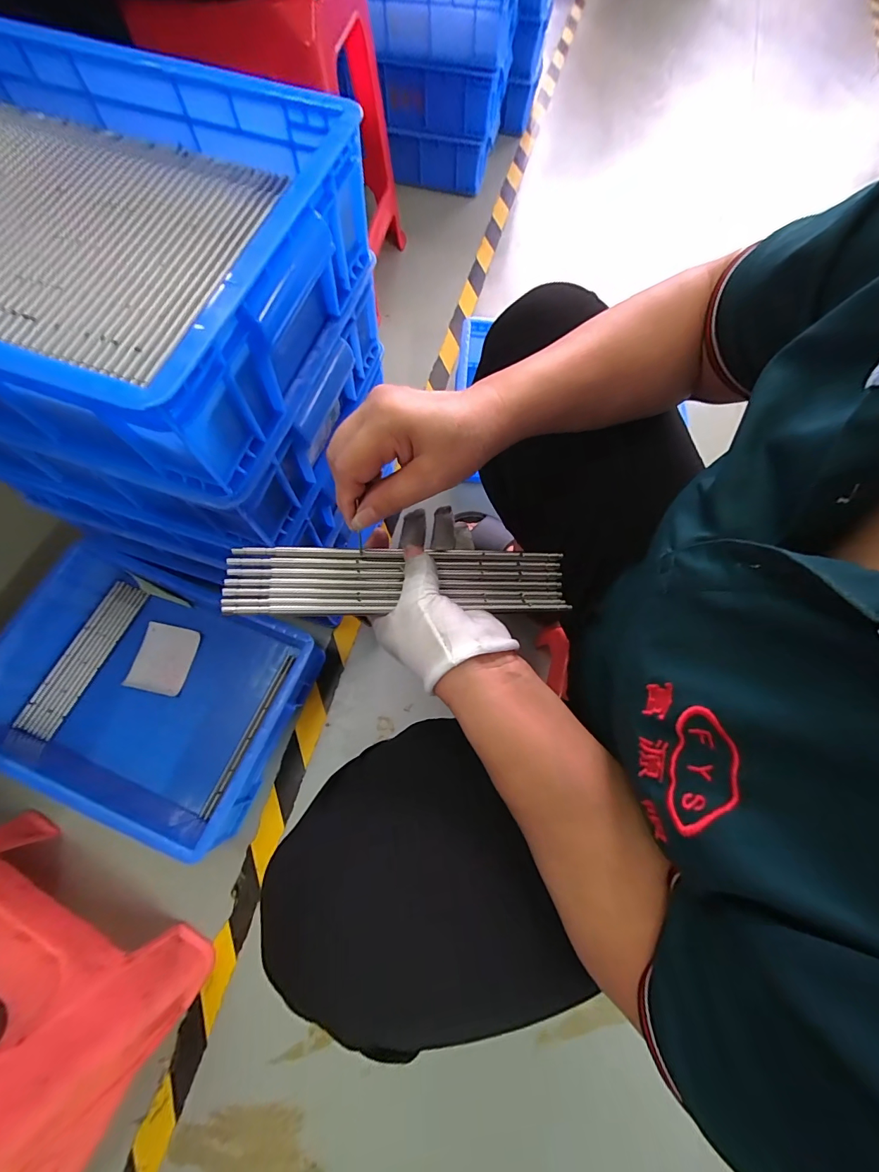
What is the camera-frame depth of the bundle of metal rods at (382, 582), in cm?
31.4
